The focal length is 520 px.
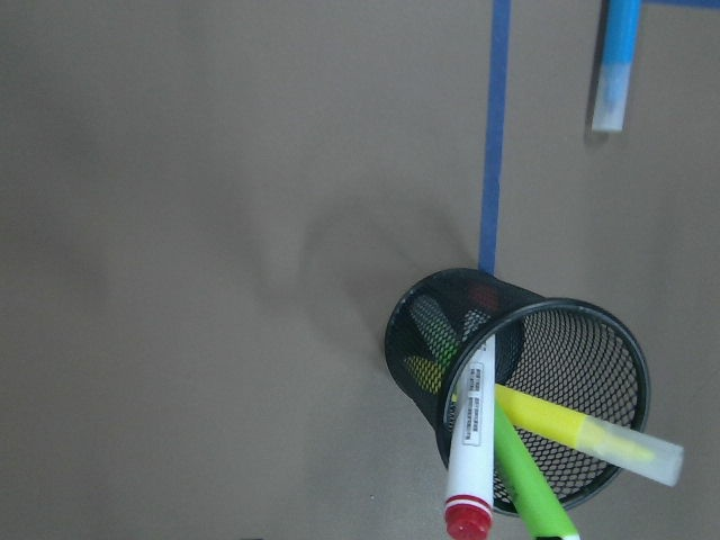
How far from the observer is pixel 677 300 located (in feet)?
1.06

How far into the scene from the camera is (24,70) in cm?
23.2

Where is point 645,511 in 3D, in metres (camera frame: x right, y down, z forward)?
(0.189, 0.159, 0.345)

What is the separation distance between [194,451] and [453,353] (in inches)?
6.18

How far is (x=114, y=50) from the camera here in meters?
0.24

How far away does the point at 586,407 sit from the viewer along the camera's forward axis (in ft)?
0.79

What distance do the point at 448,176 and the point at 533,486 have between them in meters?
0.16

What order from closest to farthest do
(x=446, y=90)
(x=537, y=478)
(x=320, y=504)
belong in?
(x=537, y=478), (x=446, y=90), (x=320, y=504)

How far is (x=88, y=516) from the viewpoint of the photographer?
269mm

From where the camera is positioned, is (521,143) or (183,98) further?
(521,143)

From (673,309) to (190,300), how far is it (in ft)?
0.94

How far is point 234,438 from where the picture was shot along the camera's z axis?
27.8 cm

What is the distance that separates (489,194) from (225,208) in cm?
14.1

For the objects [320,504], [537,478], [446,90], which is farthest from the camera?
[320,504]

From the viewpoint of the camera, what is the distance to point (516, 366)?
0.30 meters

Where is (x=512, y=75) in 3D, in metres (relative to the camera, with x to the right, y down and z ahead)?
(0.081, -0.104, 0.277)

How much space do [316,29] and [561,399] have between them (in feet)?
0.71

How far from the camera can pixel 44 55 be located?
23.2 cm

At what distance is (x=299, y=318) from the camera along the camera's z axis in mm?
275

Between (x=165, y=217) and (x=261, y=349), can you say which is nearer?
(x=165, y=217)

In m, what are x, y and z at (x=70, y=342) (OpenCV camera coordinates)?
(-0.141, 0.034, 0.254)

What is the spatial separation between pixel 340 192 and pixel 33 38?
154mm

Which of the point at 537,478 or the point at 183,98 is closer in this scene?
the point at 537,478
